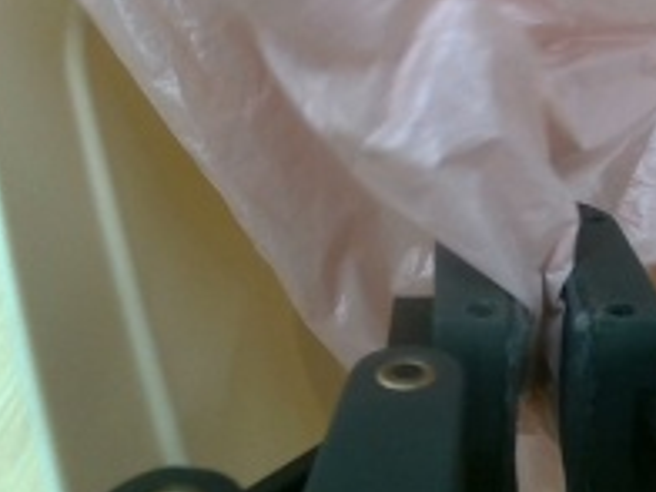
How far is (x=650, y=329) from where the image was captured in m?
0.073

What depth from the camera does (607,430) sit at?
7.5 centimetres

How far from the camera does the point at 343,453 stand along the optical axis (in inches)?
2.48

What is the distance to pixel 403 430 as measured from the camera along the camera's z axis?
65mm

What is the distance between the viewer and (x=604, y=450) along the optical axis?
0.247 ft

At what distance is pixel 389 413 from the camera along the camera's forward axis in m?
0.067

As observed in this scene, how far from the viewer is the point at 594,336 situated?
0.242ft

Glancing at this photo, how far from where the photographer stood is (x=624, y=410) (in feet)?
0.245

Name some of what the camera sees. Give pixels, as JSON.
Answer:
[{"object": "pink bag", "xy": [493, 65]}, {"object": "bin wall", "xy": [41, 232]}]
